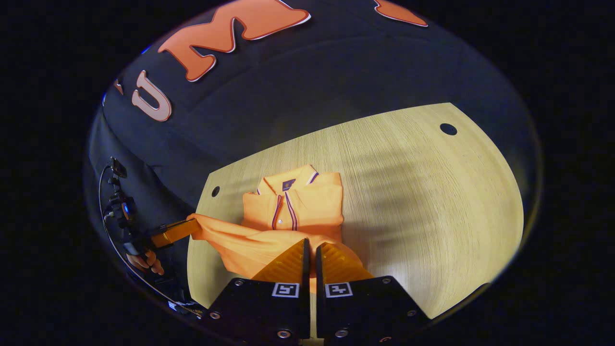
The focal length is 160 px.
Prompt: So how far away from us is pixel <200, 130> in this picture (millimetres)?
Response: 445 mm

Prompt: Guess how far pixel <342, 215> is from the lens. I need it in millimetres.
Response: 297 mm

Prompt: is pixel <407, 238> further away than 300 mm from cam
Yes or no?
Response: no

Prompt: Tell me how far it is between pixel <283, 201> and pixel <368, 225>. I need it in millimetres.
Response: 205 mm

Prompt: distance from pixel <328, 167> to pixel <342, 215> (millimetres)?
Response: 153 mm

Prompt: Tell me the distance between the camera and pixel <368, 225>. I need it in millimetres.
Response: 259 mm

Prompt: Estimate the distance that separates pixel <200, 130> and pixel <407, 238>. I need it in millimetres.
Response: 696 mm

Prompt: Estimate depth: pixel <328, 167>. I need it in millimetres.
Response: 396 mm

